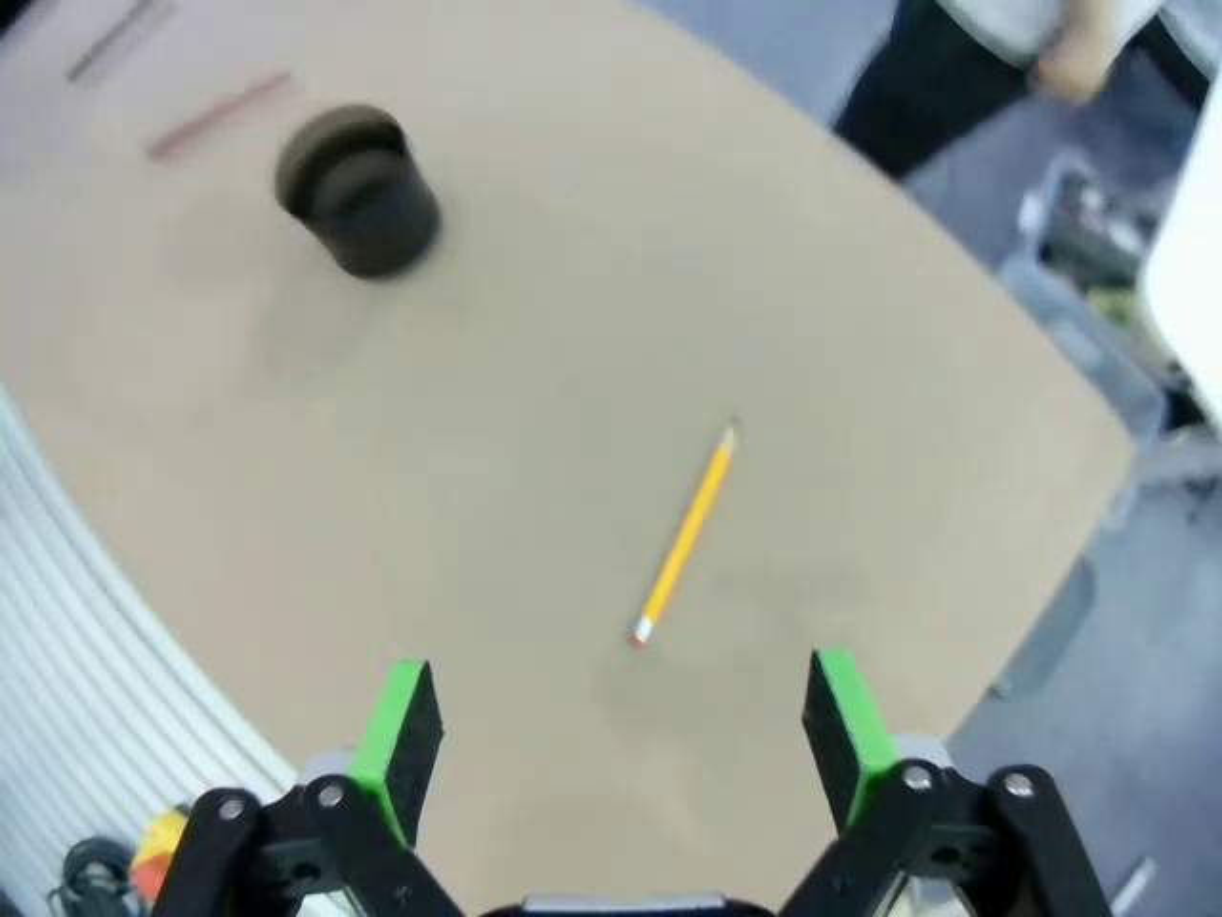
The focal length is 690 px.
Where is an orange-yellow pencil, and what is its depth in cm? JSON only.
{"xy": [684, 537], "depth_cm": 43.2}
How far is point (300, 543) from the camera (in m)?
0.431
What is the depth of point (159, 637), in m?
0.553
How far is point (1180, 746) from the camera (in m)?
1.337
